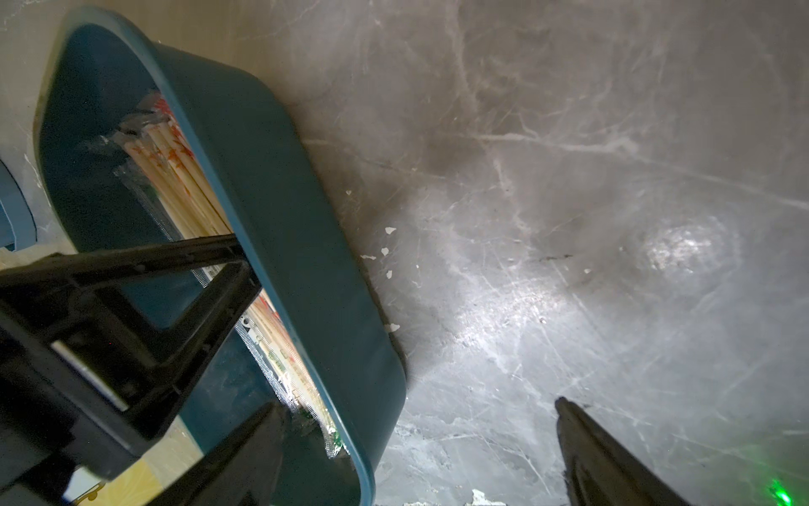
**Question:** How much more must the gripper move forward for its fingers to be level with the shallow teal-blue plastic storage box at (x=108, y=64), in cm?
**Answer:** Approx. 9cm.

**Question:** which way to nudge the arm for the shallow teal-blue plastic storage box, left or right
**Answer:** I'd say left.

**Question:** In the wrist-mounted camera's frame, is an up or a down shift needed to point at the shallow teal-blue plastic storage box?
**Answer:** That's a move up.

